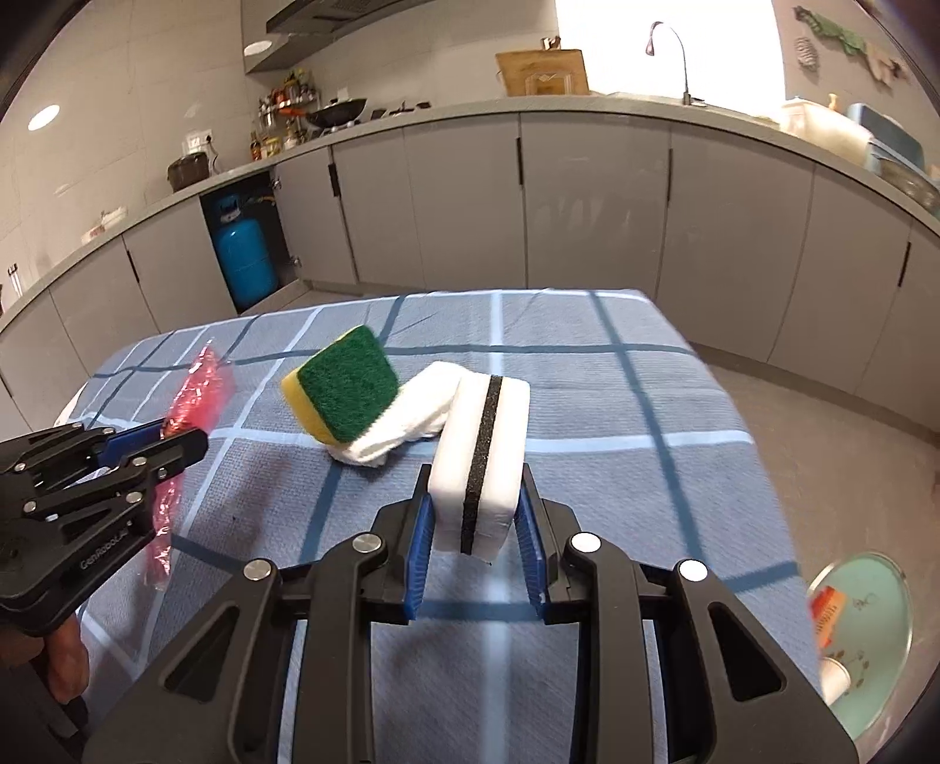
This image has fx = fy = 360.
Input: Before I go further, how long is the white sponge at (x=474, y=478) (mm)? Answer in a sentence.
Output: The estimated length of the white sponge at (x=474, y=478) is 65 mm.
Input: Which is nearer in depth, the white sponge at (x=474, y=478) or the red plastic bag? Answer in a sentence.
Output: Of the white sponge at (x=474, y=478) and the red plastic bag, the one in front from the camera's view is the white sponge.
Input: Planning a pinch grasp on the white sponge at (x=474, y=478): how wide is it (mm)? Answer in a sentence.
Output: The estimated width of the white sponge at (x=474, y=478) is 26 mm.
